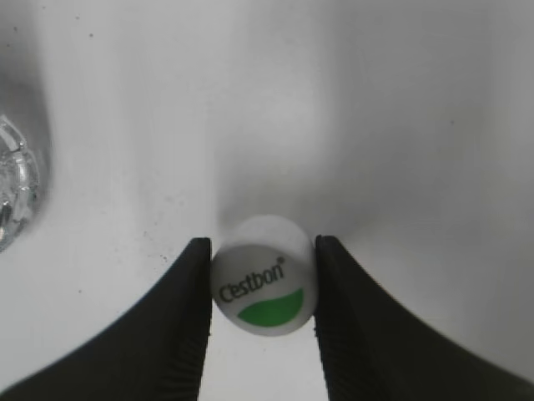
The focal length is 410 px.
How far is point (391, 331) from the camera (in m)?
0.074
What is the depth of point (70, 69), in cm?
13.9
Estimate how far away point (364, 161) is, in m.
0.126
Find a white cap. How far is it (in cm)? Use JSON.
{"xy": [264, 273], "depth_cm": 10.3}
